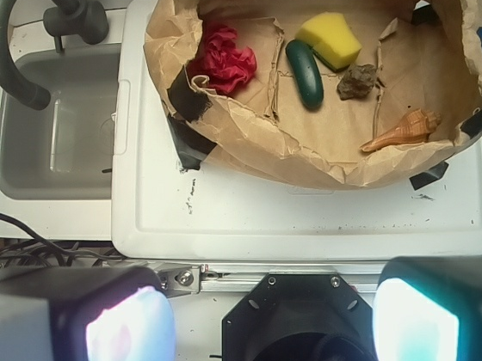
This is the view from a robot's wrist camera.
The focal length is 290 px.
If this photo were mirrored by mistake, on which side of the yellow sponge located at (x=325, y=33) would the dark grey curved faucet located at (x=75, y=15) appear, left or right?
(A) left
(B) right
(B)
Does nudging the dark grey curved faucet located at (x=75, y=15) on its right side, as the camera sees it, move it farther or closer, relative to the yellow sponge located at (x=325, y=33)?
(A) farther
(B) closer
(A)
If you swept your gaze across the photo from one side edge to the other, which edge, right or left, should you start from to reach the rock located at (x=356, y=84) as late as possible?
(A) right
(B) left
(B)
